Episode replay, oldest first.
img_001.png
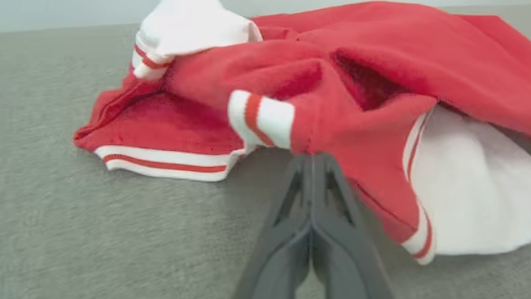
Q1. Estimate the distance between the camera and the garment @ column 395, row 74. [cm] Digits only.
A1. 17.9

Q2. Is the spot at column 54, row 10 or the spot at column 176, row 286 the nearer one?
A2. spot at column 176, row 286

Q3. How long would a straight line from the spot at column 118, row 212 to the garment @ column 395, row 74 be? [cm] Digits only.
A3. 13.7

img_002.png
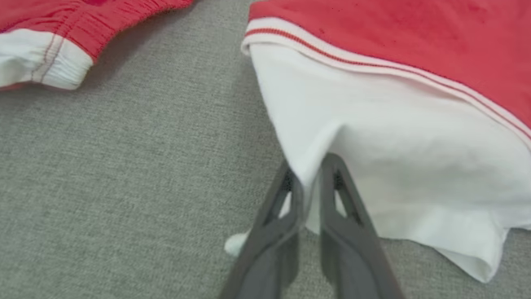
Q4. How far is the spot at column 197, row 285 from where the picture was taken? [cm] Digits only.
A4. 14.0

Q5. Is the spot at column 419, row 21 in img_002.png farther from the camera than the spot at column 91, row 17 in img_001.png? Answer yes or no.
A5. No.

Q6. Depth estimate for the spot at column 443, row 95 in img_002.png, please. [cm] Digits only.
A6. 14.1

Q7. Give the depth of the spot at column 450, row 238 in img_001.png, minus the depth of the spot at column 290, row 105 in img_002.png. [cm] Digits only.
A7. 3.5

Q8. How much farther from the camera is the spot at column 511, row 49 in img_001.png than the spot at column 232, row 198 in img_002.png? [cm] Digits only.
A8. 9.6

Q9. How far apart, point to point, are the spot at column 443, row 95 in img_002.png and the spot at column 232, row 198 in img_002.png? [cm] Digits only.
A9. 8.9

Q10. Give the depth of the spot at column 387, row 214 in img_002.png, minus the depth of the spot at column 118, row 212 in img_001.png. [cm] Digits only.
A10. -3.4

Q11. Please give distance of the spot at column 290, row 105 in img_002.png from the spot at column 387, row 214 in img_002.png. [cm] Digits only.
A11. 5.4

